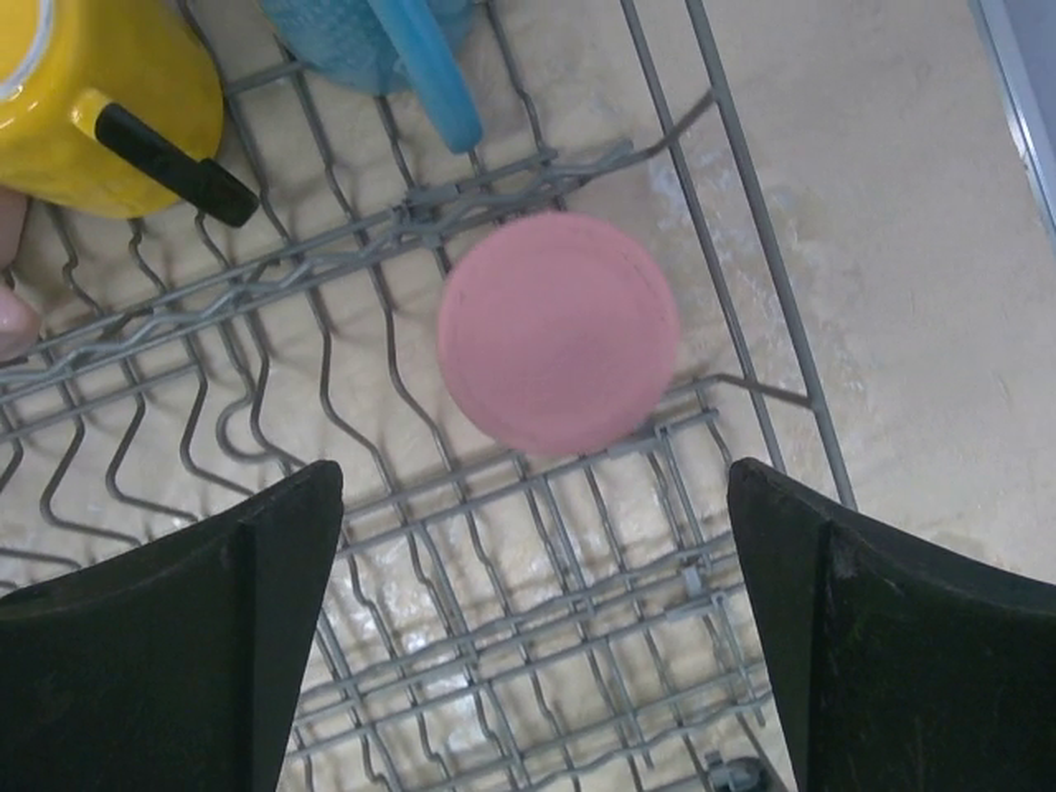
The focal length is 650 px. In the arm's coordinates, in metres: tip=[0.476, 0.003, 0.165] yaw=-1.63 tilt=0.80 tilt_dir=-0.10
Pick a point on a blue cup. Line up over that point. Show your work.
Blue cup: pixel (355, 42)
Where the gripper would land: (531, 460)
Error right in the image ≈ -0.059 m
Error up in the image ≈ 0.133 m
Image right, in the arm's axes = (cos(yaw), sin(yaw)) = (cos(-1.63), sin(-1.63)) = (-0.059, -0.998)
Image up, in the arm's axes = (-sin(yaw), cos(yaw)) = (0.998, -0.059)
Move = error right × image right + error up × image up = -0.059 × (-0.059, -0.998) + 0.133 × (0.998, -0.059) = (0.136, 0.051) m
Goal = tip + move = (0.476, 0.003) + (0.136, 0.051) = (0.612, 0.054) m
Distance to move = √(0.136² + 0.051²) = 0.145 m
Already lined up (within 0.02 m)? 0.145 ≥ 0.02, so no
